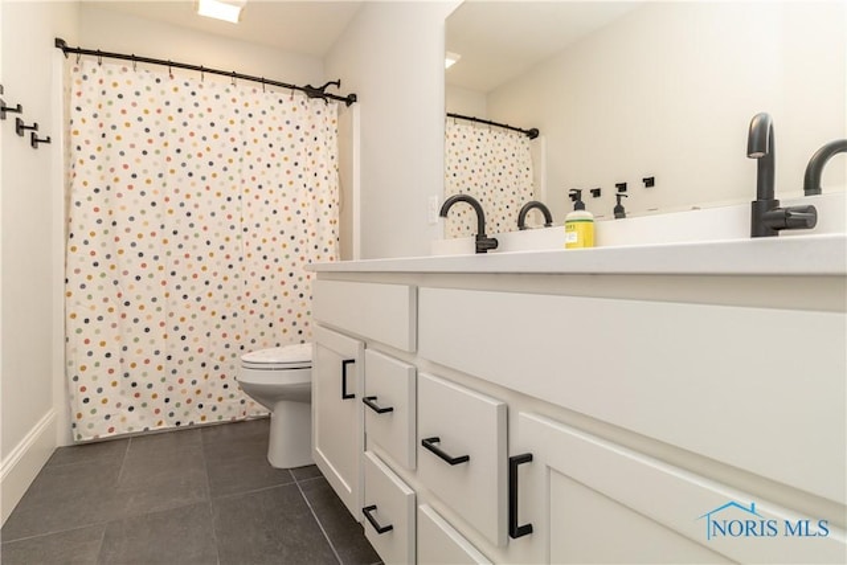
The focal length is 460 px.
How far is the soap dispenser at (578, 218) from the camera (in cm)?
119.9
